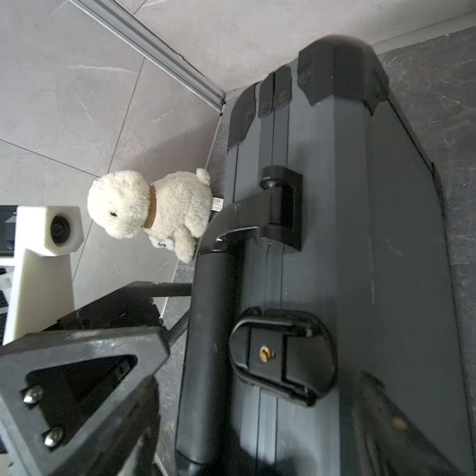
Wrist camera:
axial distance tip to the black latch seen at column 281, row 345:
1.5 cm
